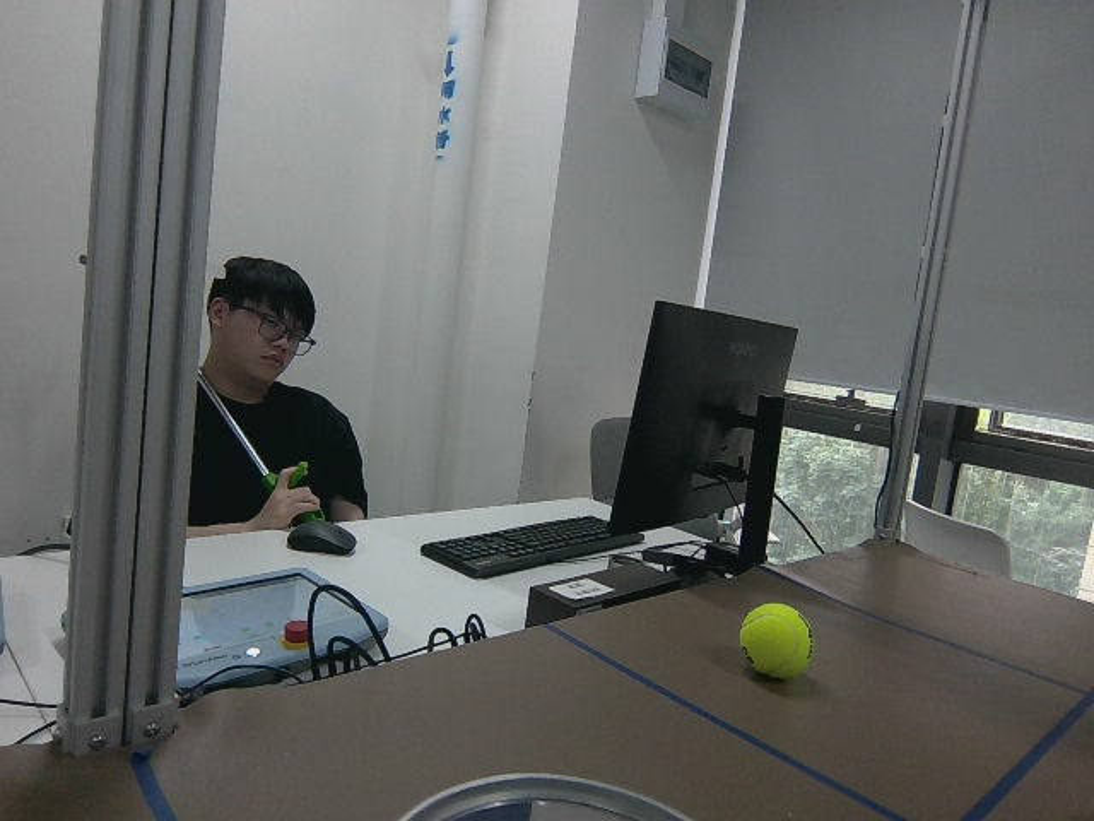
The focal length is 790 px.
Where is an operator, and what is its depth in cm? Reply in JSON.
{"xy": [265, 413], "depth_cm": 155.1}
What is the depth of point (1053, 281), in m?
2.27
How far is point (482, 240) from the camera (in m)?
2.62
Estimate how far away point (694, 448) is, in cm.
117.4
